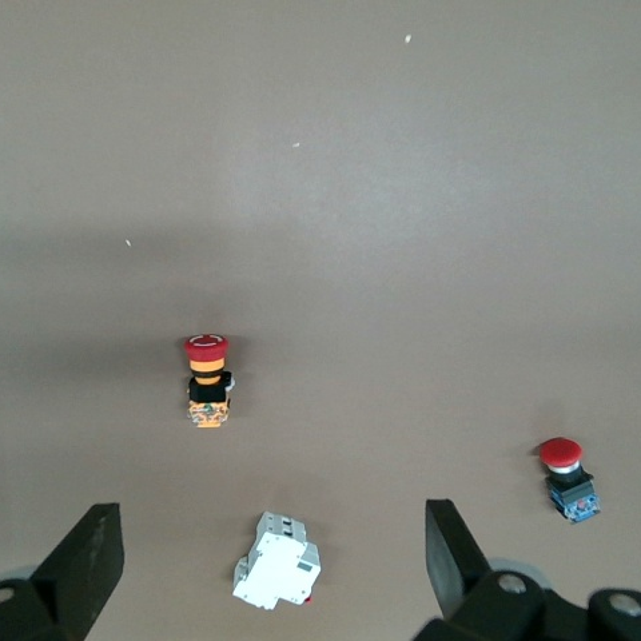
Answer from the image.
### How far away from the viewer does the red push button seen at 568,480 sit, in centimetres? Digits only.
50.0

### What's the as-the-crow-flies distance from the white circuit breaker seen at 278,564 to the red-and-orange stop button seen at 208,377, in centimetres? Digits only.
19.2

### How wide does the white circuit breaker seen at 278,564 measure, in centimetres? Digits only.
6.9

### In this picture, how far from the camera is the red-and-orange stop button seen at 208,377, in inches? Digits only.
17.6

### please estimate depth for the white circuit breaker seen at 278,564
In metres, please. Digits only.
0.483

